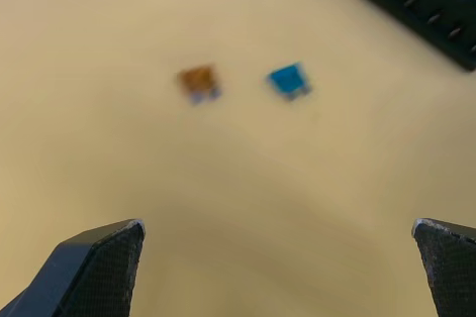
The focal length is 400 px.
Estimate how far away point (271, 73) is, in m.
0.216
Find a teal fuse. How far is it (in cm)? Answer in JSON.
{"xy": [288, 79], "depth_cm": 21.2}
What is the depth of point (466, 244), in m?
0.081
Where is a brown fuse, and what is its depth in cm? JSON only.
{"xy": [198, 84], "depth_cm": 20.5}
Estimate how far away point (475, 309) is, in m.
0.077
